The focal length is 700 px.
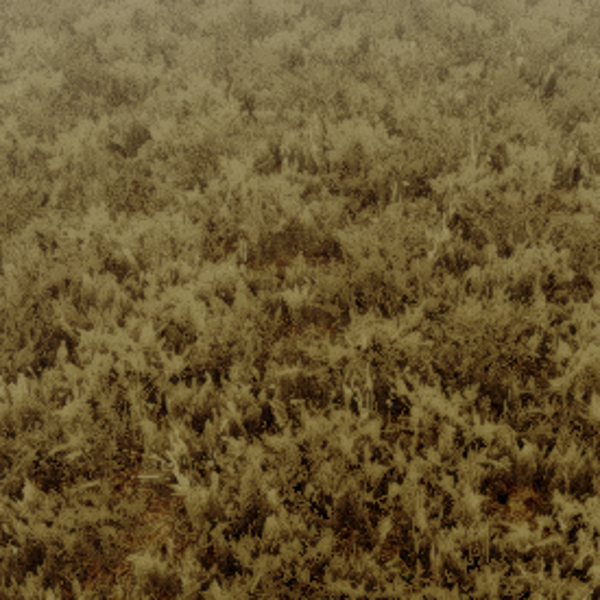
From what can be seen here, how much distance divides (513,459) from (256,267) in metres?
2.37

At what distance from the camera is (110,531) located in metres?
3.24

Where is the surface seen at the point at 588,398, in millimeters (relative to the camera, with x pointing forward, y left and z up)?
(3787, -1614, -528)

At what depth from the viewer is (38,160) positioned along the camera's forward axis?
247 inches

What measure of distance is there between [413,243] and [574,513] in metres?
2.15

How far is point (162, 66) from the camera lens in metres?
6.78

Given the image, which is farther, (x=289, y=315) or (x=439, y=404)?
(x=289, y=315)

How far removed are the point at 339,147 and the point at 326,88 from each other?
1057 mm

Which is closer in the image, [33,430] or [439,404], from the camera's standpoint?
[439,404]

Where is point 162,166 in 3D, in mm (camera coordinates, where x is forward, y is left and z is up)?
(5820, 1084, 1129)

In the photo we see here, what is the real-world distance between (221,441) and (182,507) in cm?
36

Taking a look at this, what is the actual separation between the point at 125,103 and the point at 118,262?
8.82 feet

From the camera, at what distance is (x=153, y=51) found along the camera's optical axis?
7.87m

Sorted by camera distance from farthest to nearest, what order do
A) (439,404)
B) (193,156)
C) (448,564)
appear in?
(193,156) > (439,404) > (448,564)

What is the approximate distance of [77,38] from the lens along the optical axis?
7.51 metres

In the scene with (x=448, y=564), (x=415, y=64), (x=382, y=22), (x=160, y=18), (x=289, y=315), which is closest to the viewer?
(x=448, y=564)

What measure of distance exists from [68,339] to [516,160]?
3.42 m

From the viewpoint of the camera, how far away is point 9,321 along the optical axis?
4217 millimetres

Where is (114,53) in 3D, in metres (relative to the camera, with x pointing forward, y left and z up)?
(7.28, 1.87, 2.59)

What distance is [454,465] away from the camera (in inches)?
145

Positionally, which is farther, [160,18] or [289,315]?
[160,18]

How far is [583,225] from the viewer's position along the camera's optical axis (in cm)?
444

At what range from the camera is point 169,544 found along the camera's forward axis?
362 centimetres
